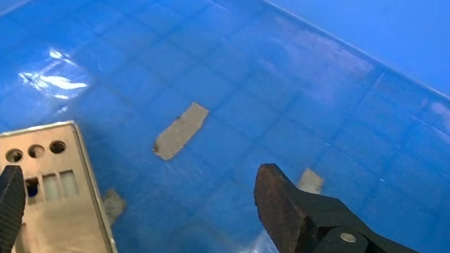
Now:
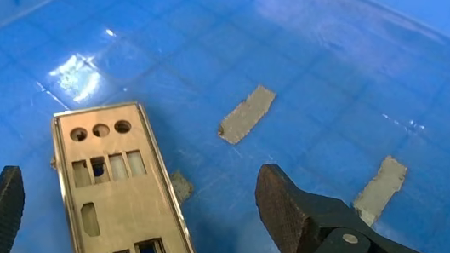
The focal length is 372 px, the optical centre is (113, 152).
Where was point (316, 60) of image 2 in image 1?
[247, 78]
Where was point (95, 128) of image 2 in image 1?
[31, 149]
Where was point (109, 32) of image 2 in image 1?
[52, 51]
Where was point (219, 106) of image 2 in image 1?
[155, 124]
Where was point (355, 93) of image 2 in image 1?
[282, 109]
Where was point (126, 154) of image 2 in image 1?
[59, 174]
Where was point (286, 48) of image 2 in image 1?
[220, 65]
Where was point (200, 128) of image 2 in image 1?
[135, 145]
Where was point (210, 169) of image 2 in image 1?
[143, 185]
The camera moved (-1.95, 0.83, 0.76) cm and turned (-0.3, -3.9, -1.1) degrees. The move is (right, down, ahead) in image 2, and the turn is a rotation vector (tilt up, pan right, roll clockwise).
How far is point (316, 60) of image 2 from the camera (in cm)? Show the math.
In image 1: (247, 78)
Lens distortion: small
Without the rotation = (247, 78) rotated by (0.3, 3.9, 1.1) degrees = (278, 77)
Shift in x = 278 - 316 = -38 px
Pixels from centre = 278 - 113 = 165 px
Depth = (focal length * move right - pixels from centre * move ahead) / shift = (372 * (-1.95) - 165 * 0.76) / (-38) = (-725.4 - 125.4) / (-38) = -850.8 / (-38) = 22.4 cm
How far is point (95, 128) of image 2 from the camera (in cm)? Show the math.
In image 1: (31, 149)
Lens distortion: small
Without the rotation = (31, 149) rotated by (0.3, 3.9, 1.1) degrees = (57, 146)
Shift in x = 57 - 95 = -38 px
Pixels from centre = 57 - 113 = -56 px
Depth = (focal length * move right - pixels from centre * move ahead) / shift = (372 * (-1.95) - (-56) * 0.76) / (-38) = (-725.4 - (-42.56)) / (-38) = -682.84 / (-38) = 18.0 cm
